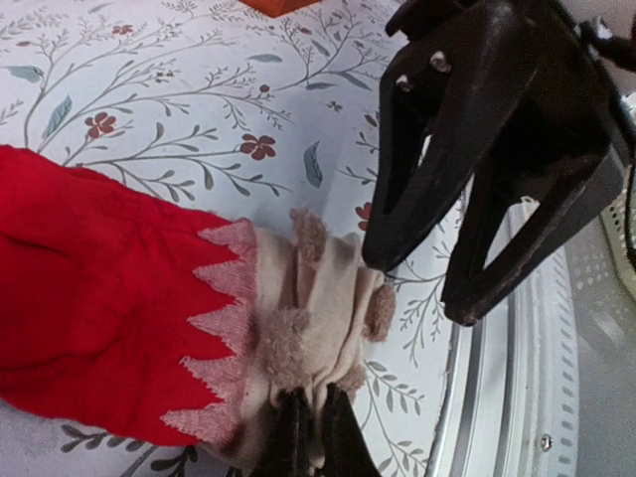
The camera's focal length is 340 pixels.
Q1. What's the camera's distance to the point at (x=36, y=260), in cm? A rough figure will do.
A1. Around 7 cm.

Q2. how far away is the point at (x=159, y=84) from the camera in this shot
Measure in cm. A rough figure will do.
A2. Roughly 15 cm from the viewpoint.

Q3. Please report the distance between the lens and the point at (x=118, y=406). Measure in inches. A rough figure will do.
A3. I'd estimate 3 in.

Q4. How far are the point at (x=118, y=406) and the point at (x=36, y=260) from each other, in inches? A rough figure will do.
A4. Somewhere around 2 in.

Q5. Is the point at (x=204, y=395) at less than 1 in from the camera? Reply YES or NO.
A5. NO

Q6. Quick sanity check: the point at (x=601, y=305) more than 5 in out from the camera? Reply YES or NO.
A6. YES

